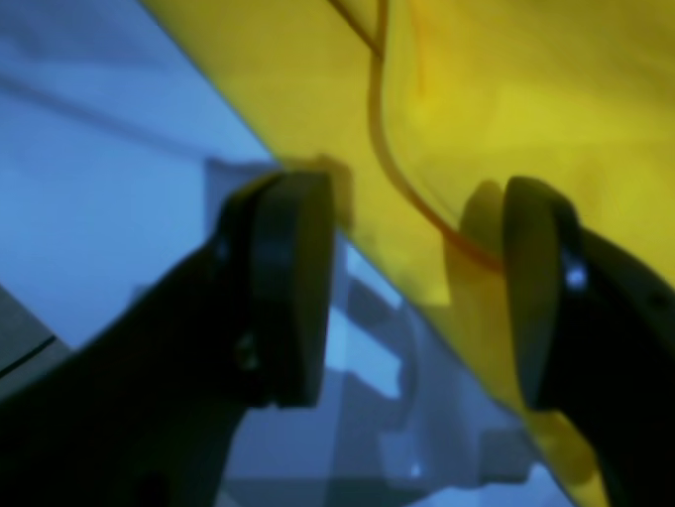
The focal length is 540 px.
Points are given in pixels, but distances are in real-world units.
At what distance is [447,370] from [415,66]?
85 mm

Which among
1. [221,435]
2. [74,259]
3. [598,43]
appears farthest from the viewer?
[74,259]

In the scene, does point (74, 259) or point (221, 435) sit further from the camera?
point (74, 259)

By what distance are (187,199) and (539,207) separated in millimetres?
109

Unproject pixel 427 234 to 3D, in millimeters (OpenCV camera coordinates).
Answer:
(25, -5, 148)

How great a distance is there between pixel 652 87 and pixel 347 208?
0.09 metres

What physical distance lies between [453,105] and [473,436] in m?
0.09

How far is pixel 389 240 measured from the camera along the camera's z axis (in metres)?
0.15

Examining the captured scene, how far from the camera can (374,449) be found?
0.539 feet

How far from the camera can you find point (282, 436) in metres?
0.17

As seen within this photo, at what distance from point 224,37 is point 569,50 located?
0.09 meters

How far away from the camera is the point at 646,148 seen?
0.13m

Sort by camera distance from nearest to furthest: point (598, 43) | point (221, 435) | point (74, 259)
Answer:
1. point (221, 435)
2. point (598, 43)
3. point (74, 259)

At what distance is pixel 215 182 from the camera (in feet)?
0.54

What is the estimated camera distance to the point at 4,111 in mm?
177

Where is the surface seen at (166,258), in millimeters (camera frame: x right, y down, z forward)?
(-50, 2, 172)

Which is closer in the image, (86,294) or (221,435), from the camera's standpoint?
(221,435)

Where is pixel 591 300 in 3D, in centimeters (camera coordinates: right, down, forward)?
(3.9, 0.7, 8.0)

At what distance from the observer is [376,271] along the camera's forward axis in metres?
0.15

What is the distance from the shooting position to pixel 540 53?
0.14 meters

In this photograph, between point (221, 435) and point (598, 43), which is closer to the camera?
point (221, 435)

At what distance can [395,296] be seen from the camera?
0.15 m

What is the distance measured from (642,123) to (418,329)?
8.2 centimetres
